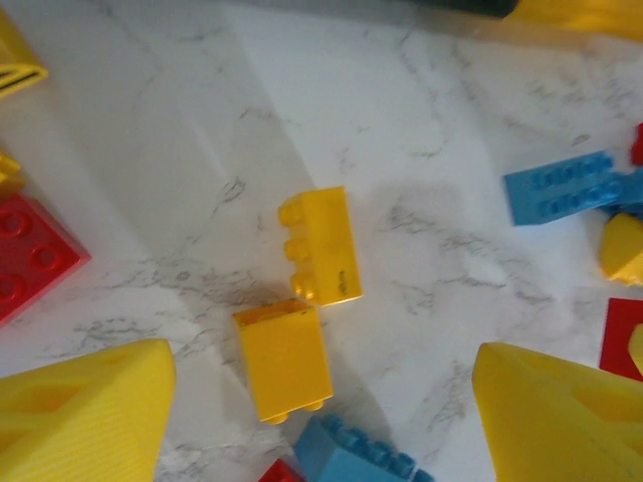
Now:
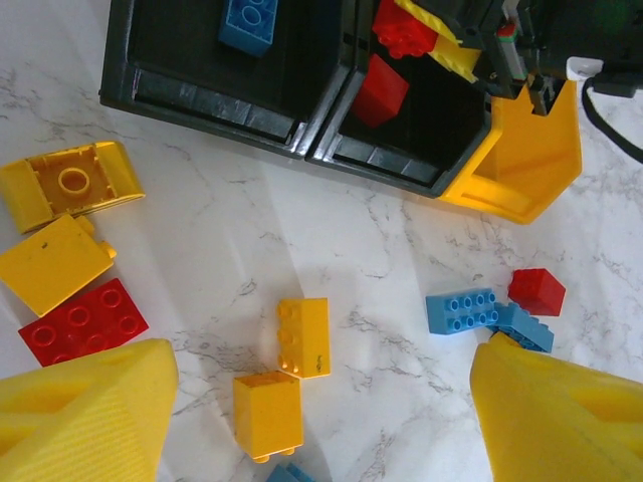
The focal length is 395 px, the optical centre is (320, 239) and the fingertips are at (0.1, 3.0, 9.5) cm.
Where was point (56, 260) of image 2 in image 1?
out of view
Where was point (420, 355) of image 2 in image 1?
[502, 258]
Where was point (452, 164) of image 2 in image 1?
out of view
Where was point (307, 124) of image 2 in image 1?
out of view
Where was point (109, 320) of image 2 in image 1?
[12, 254]
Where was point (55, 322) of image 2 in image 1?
out of view
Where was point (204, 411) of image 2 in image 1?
[198, 360]
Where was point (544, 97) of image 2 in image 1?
out of view
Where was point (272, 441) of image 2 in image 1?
[287, 395]
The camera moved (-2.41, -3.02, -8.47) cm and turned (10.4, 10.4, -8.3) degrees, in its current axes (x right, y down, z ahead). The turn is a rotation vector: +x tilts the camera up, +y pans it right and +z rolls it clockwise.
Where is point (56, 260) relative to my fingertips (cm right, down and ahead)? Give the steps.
Same point in image 1: out of view, so can't triangulate
Estimated depth ≈ 18.1 cm
Right of the camera = (x - centre x) × depth / focal length = (56 - 320) × 18.1 / 395 = -12.1 cm
Down from the camera = (y - centre y) × depth / focal length = (260 - 239) × 18.1 / 395 = 1.0 cm
From the fingertips = (right, down, depth) - fingertips = (-12.1, 1.0, 18.1) - (0.1, 3.0, 9.5) = (-12.2, -2.0, 8.6) cm
Would the fingertips close on that exact spot? no
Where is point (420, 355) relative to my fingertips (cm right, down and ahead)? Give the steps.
Same point in image 1: (502, 258)
Lens distortion: small
Without the rotation = (502, 258) rotated by (-10.4, -10.4, 8.3) degrees = (416, 348)
Parallax in y = 348 - 355 = -7 px, too small to triangulate
Estimated depth ≈ 32.4 cm
Right of the camera = (x - centre x) × depth / focal length = (420 - 320) × 32.4 / 395 = 8.2 cm
Down from the camera = (y - centre y) × depth / focal length = (355 - 239) × 32.4 / 395 = 9.5 cm
From the fingertips = (right, down, depth) - fingertips = (8.2, 9.5, 32.4) - (0.1, 3.0, 9.5) = (8.1, 6.5, 22.9) cm
Would the fingertips close on that exact spot? no
